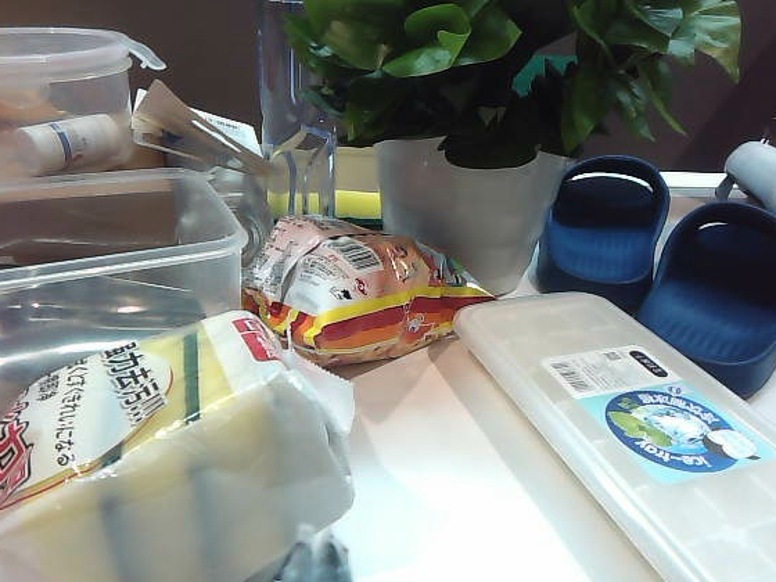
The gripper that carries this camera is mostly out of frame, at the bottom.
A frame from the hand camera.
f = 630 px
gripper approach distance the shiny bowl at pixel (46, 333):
7.9 inches
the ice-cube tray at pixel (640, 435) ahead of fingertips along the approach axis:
6.7 inches
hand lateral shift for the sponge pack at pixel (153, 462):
2.5 inches to the left
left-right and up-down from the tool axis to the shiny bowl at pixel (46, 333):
5.9 inches to the left, 2.2 inches down
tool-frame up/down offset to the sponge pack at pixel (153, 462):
1.9 inches down
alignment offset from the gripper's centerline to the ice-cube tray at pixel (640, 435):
5.6 inches to the right, 3.8 inches down
